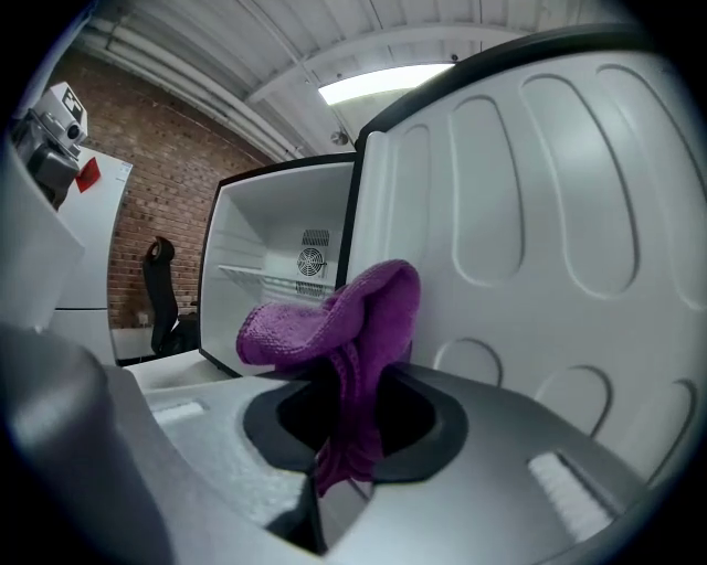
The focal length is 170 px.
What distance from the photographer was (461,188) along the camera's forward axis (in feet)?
0.290

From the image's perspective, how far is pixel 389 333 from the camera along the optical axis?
0.296 feet

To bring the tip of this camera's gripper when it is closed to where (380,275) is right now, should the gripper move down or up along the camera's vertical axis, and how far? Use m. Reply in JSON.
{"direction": "up", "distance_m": 0.055}

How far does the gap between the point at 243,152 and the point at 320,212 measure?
2.021 meters

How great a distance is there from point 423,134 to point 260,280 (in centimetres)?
54.9

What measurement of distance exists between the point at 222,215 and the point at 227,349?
0.329 m

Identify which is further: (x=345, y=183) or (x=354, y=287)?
(x=345, y=183)

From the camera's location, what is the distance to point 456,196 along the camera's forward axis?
0.091 meters

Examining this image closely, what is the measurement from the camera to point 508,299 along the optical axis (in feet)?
0.210

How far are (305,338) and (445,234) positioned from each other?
0.100 m

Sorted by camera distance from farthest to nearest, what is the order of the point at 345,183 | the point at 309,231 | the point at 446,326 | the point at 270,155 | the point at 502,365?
the point at 270,155 → the point at 309,231 → the point at 345,183 → the point at 446,326 → the point at 502,365

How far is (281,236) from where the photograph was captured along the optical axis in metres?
0.485

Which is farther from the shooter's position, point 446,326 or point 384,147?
point 384,147

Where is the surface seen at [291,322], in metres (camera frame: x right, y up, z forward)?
(-0.036, -0.024, 0.085)

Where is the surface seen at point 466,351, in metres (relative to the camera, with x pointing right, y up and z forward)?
(0.059, -0.039, 0.077)

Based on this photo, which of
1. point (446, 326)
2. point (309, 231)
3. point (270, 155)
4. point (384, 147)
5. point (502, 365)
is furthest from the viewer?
point (270, 155)

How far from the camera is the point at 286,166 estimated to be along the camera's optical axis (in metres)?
0.263

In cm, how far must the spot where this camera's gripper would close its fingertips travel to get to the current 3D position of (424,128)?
19.5

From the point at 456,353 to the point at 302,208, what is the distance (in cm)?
44.1

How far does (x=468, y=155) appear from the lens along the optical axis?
83 mm

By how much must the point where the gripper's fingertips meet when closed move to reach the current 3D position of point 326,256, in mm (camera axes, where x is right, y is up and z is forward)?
(-76, 111, 322)

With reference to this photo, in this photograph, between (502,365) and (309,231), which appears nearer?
(502,365)

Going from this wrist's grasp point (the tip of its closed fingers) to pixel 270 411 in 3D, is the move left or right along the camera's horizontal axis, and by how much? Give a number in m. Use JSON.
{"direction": "left", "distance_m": 0.024}

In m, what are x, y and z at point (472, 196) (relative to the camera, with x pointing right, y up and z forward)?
(0.068, 0.049, 0.083)

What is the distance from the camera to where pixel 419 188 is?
11.3cm

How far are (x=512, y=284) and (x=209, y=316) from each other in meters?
0.520

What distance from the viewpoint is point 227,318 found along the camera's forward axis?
37.6 centimetres
